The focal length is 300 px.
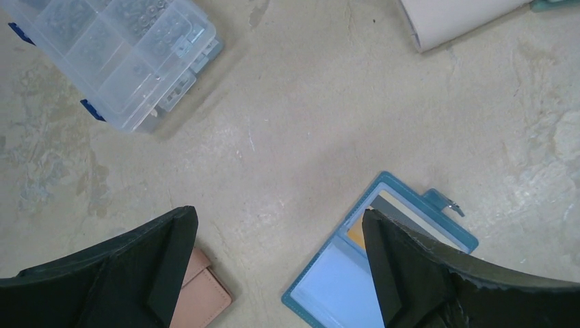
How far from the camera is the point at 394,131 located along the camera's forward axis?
275mm

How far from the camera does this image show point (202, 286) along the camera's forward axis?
282mm

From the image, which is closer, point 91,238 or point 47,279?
point 47,279

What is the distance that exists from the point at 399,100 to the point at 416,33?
0.058 m

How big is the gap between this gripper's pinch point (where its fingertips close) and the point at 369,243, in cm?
4.6

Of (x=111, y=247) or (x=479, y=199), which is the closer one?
(x=111, y=247)

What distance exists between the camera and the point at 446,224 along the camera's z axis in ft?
0.853

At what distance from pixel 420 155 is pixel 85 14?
0.353m

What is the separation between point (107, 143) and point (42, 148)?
3.46 inches

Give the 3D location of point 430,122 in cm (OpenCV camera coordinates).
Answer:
(12.6, -3.9, 27.0)

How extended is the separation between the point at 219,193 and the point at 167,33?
16.0 centimetres

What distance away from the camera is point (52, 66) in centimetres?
34.1

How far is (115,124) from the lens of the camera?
10.86 inches

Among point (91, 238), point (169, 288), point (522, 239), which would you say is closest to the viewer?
point (169, 288)

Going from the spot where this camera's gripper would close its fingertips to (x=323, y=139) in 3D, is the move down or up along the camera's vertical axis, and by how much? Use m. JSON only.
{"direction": "up", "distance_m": 0.049}

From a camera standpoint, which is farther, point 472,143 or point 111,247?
point 472,143

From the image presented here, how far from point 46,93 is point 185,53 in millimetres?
205

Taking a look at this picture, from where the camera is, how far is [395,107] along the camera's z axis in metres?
0.275

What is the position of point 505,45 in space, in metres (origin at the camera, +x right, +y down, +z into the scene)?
(0.189, -0.107, 0.260)

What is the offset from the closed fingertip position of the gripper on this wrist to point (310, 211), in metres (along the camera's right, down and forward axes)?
(0.023, 0.020, 0.139)

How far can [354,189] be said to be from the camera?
28.0 cm

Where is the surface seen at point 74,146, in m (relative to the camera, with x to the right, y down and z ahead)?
(-0.250, -0.021, 0.334)

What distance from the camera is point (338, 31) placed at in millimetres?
286

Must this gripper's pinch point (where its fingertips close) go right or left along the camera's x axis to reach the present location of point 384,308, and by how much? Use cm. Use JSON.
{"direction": "right", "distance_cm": 4.3}

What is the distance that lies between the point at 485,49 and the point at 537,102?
65 mm

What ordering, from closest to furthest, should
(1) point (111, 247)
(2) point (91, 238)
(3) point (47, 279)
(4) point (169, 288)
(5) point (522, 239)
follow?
(3) point (47, 279) < (1) point (111, 247) < (4) point (169, 288) < (5) point (522, 239) < (2) point (91, 238)

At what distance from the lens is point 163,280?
110mm
